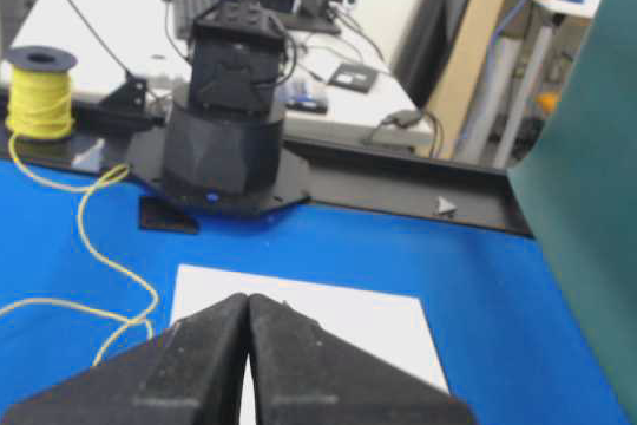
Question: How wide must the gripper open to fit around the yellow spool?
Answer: I'd estimate 6.8 cm.

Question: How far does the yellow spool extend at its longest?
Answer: 10.8 cm, roughly.

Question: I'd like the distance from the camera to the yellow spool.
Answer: Maybe 83.6 cm.

